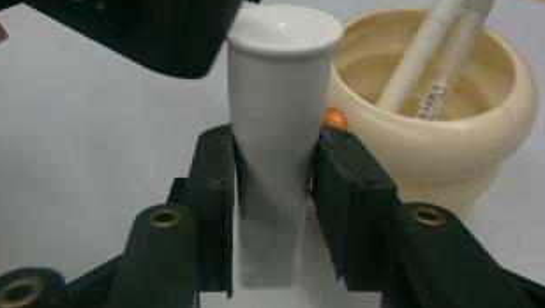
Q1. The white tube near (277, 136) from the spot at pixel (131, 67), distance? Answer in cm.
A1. 28.0 cm.

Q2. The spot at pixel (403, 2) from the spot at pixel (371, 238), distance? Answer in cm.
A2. 34.7 cm.

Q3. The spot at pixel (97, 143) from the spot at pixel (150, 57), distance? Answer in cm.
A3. 23.6 cm.

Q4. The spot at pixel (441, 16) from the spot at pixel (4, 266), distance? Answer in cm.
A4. 27.8 cm.

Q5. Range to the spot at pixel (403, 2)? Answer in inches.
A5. 14.5 in.

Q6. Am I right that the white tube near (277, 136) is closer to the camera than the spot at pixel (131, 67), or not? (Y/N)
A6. Y.

